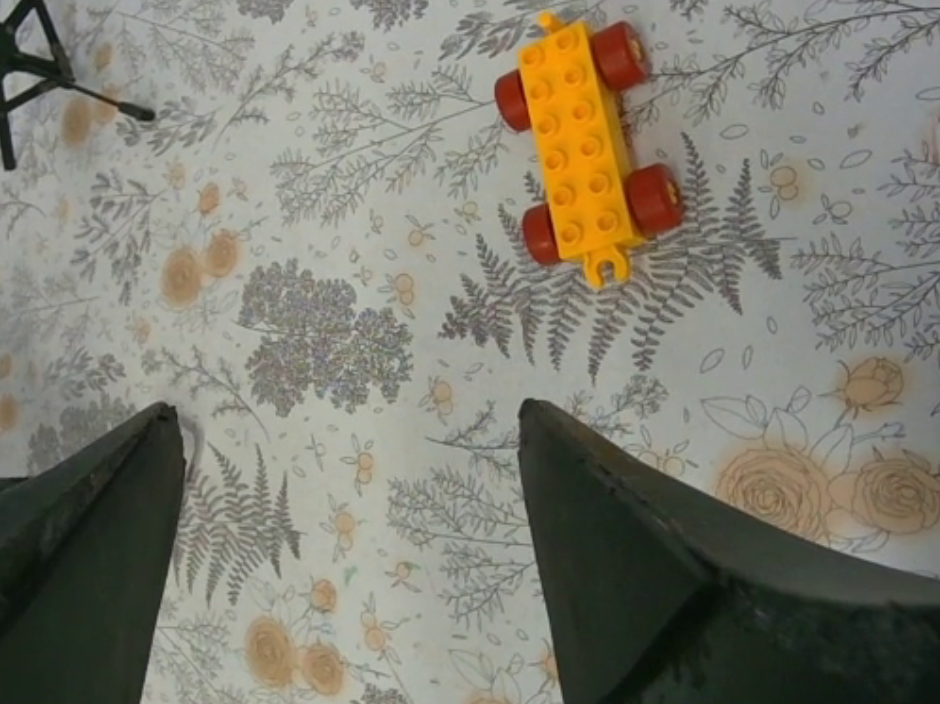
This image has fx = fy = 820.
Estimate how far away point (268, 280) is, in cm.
48.5
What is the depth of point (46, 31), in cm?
60.4
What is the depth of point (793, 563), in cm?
7.3
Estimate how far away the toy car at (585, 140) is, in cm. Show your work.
True size ≈ 10.8 cm
Edge pixels: (562, 23), (613, 277)
Apparent size = √((613 - 562)² + (277 - 23)²) = 259 px
Depth = focal length × true size / apparent size = 820 × 10.8 / 259 = 34.2 cm
